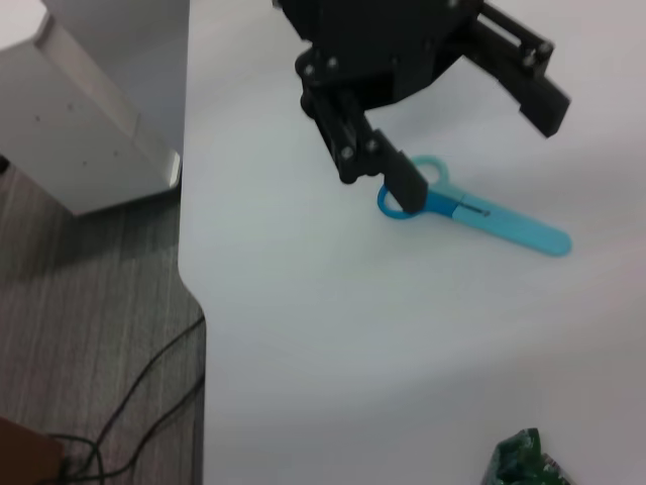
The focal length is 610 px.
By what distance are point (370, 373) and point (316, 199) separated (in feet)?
0.453

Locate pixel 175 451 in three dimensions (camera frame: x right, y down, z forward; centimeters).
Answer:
(-32.2, 43.1, 128.4)

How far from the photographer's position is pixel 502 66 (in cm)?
24.8

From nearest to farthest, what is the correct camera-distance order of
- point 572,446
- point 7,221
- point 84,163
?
point 572,446 → point 84,163 → point 7,221

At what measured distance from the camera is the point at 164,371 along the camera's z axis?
1.403m

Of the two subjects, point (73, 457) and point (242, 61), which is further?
point (73, 457)

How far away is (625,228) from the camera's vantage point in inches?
12.92

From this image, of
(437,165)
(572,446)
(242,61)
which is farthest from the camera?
(242,61)

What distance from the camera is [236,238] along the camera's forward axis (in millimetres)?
431

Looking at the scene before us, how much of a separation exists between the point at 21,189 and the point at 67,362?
78.1 centimetres

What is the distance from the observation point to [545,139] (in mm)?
379

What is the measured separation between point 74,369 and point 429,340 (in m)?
1.384

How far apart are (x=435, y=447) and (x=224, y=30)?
1.458 ft

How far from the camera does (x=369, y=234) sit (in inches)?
15.32

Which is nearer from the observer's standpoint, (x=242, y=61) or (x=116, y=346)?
(x=242, y=61)

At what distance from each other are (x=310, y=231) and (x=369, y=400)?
12.8 cm

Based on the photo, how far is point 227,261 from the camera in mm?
422

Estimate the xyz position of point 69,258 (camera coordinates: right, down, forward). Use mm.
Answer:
(-744, 40, 1760)

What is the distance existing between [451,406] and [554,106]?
15.3cm

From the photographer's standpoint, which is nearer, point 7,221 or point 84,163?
point 84,163

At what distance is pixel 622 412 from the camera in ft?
0.917

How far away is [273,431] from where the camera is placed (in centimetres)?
33.8

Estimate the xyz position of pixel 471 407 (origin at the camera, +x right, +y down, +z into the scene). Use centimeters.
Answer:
(7.1, 8.1, 30.5)
